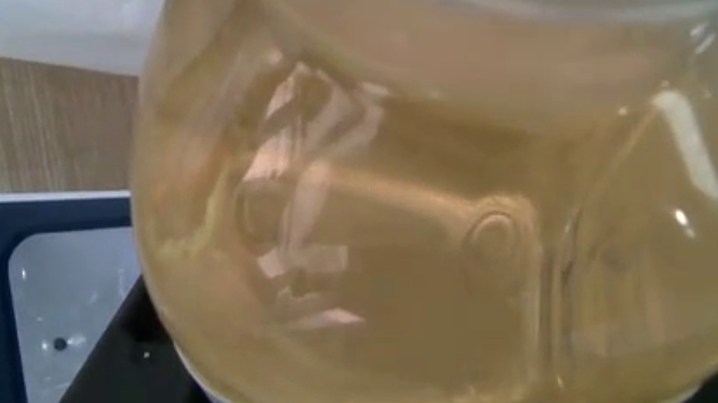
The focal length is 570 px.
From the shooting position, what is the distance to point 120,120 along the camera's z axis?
0.856 feet

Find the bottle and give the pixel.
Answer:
(484, 233)

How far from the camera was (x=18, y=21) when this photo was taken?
23.3 centimetres

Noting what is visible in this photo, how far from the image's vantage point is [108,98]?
260 mm

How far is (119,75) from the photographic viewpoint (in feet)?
0.886

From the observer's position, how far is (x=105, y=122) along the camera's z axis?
0.835ft
